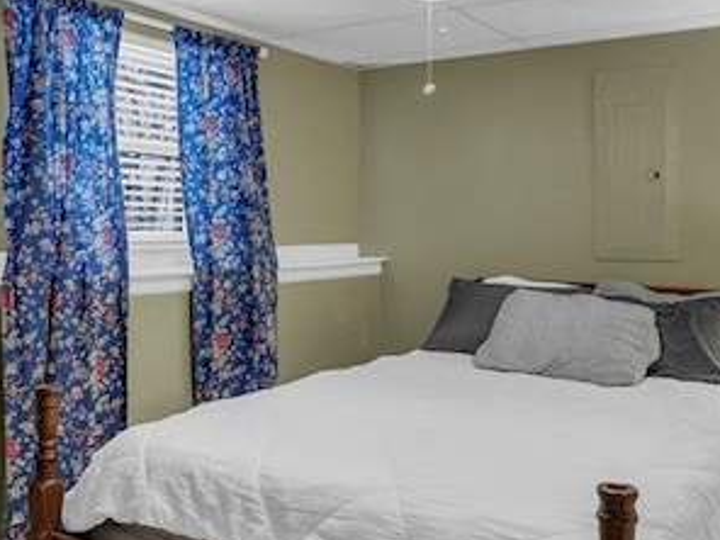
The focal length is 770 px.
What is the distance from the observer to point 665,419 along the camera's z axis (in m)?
2.33

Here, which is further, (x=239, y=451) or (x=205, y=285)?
(x=205, y=285)

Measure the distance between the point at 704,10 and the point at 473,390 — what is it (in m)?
1.91

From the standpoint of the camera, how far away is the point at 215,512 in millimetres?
2009

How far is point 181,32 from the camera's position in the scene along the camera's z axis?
3.40m

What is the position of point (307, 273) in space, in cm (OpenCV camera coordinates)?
(-27, 2, 412)

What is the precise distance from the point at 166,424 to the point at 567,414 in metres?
1.23

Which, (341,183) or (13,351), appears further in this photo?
(341,183)

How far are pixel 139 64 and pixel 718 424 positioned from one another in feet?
8.77

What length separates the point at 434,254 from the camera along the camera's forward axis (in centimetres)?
433

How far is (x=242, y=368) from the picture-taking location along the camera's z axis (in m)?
3.63

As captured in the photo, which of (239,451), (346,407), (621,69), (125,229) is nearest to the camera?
(239,451)

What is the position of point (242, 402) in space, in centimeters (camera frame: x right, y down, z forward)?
(-38, 43, 258)

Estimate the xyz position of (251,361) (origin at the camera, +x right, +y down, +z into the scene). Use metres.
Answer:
(-0.50, 0.42, 3.67)

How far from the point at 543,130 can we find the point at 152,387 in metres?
2.26

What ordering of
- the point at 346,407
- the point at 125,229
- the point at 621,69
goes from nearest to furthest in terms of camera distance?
the point at 346,407 < the point at 125,229 < the point at 621,69

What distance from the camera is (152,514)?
2.13m

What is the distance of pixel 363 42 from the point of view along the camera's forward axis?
12.8 ft

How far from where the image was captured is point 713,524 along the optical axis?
5.85ft

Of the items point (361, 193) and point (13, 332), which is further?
point (361, 193)

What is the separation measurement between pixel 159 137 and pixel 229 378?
112cm

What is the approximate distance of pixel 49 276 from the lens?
2.79 metres

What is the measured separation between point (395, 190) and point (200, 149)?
4.41 feet
